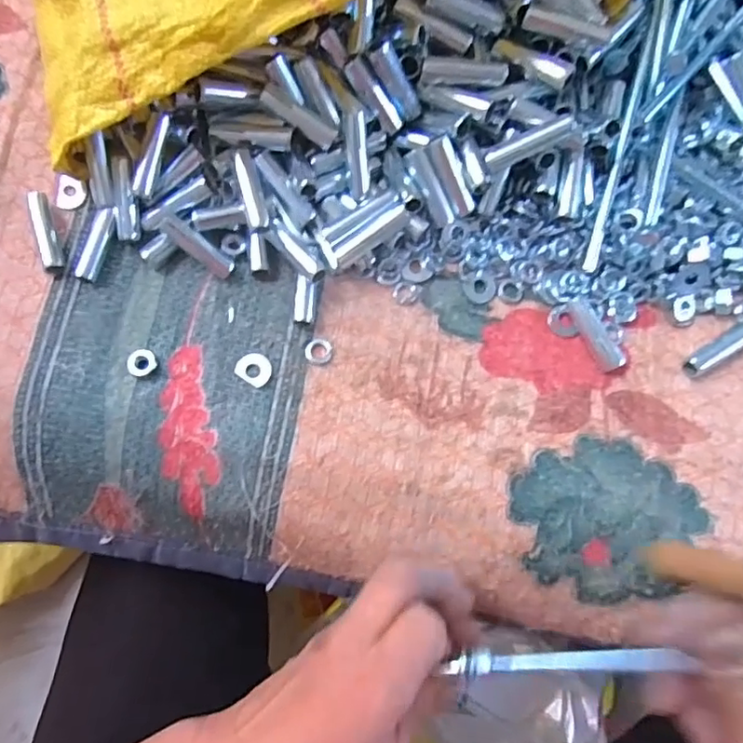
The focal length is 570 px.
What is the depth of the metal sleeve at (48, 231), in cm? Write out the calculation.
Edge pixels: (33, 191), (56, 272)
Physical span ≈ 4.4 cm
Span in the image = √((56 − 33)² + (272 − 191)²) = 84 px
Distance = focal length × physical span / span in the image = 570 × 4.4 / 84 = 29.9 cm
